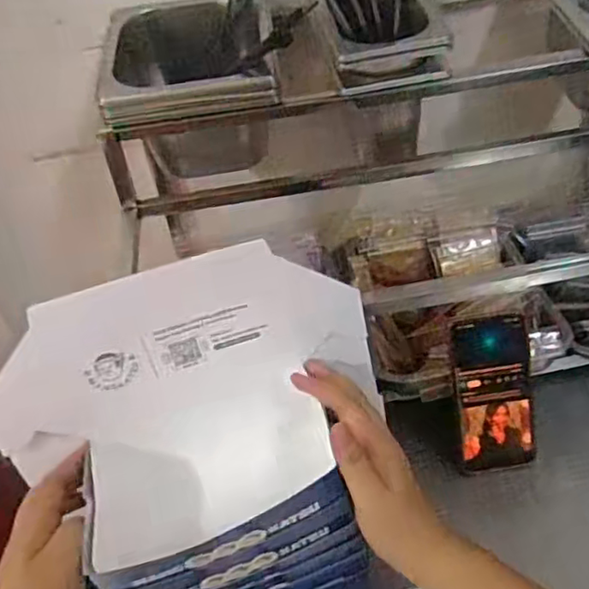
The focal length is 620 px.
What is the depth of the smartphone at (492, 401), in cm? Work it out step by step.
Opposite edges: (487, 316), (501, 468)
Real size across the line of sight: about 15.1 cm
Size in the image = sqrt((501 - 487)^2 + (468 - 316)^2) = 153 px
Depth = focal length * real size / size in the image = 620 * 15.1 / 153 = 61.2 cm
